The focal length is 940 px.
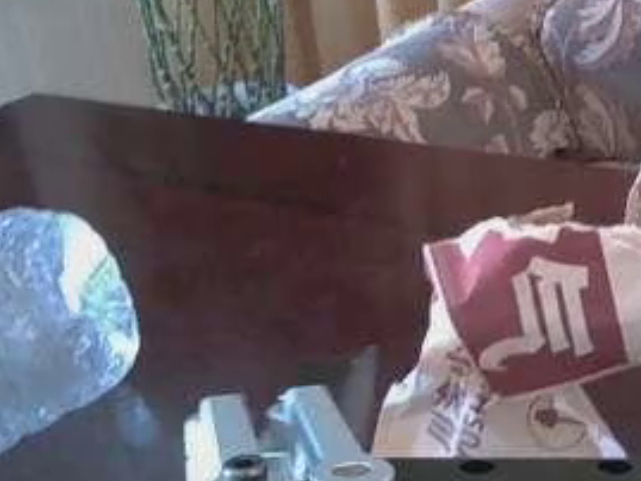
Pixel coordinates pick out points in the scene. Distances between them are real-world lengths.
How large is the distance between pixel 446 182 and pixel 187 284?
0.405ft

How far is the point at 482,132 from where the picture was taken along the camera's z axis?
1.253m

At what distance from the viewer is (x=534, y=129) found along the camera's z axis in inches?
52.90

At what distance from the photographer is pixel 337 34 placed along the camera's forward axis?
8.778ft

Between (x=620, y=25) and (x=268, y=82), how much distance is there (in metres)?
0.955

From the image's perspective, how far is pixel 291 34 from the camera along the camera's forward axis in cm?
271.8

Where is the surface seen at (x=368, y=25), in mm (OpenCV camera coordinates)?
(136, -605, 2590)

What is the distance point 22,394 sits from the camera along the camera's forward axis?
0.931 feet

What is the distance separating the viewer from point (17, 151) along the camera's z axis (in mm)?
559

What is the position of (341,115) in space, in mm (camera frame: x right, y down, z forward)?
(29, -157, 1169)

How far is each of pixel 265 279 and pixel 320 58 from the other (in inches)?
96.21

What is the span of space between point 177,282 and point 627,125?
1052 millimetres

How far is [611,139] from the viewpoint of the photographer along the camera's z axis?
132.0 centimetres

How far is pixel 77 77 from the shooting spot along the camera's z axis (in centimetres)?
274.3

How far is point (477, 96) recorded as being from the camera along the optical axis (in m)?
1.282

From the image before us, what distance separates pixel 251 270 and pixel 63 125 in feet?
0.854

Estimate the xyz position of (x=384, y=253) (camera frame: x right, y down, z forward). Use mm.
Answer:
(26, 5, 371)
